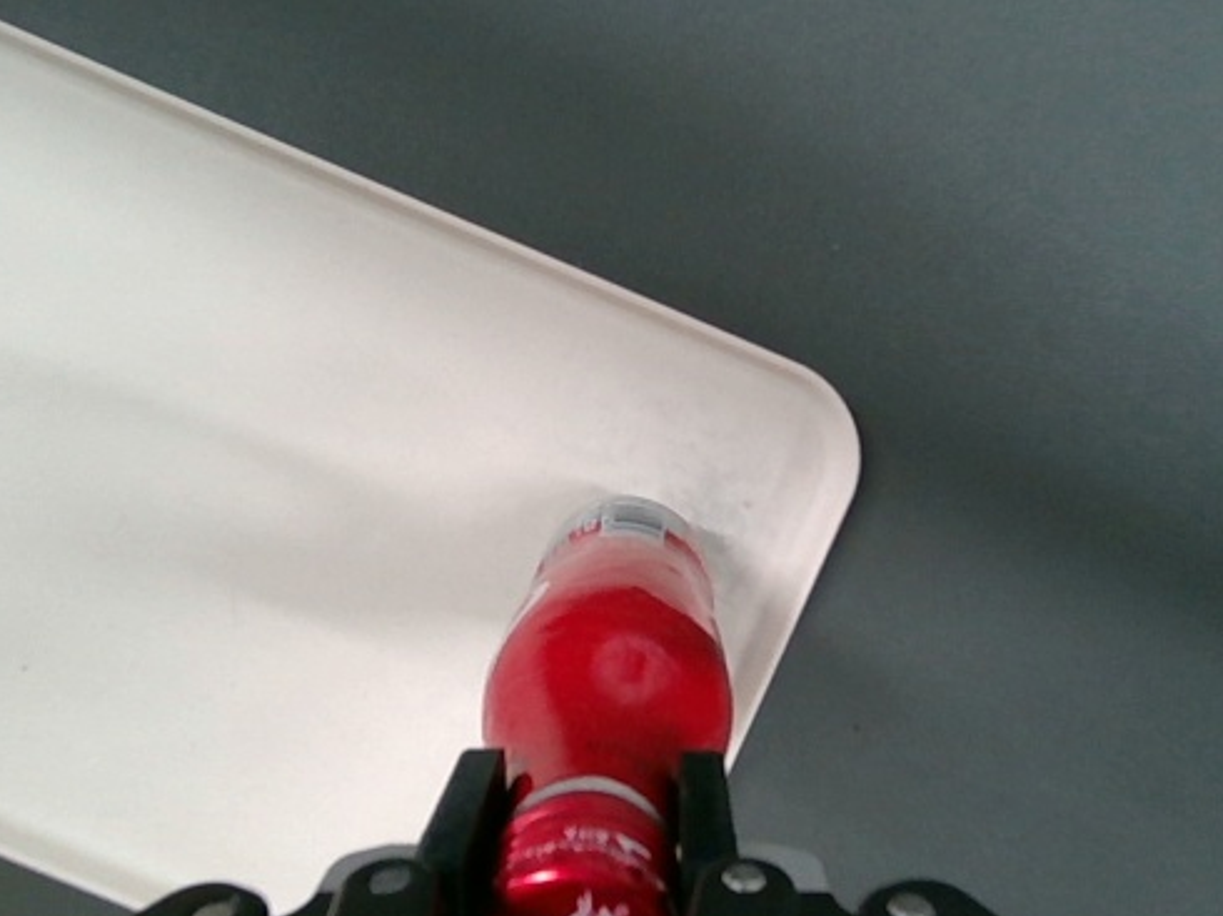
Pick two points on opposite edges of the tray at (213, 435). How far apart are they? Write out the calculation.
Actual size ≈ 27.4 cm
Edges: (68, 881), (367, 184)
Size in the image = √((367 - 68)² + (881 - 184)²) = 758 px
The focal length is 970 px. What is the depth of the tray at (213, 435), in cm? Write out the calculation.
Depth = focal length × actual size / size in the image = 970 × 27.4 / 758 = 35.1 cm
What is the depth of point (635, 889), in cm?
12.5
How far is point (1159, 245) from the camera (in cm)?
33.2
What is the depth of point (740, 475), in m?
0.336
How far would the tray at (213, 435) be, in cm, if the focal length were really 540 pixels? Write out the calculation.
Depth = focal length × actual size / size in the image = 540 × 27.4 / 758 = 19.5 cm
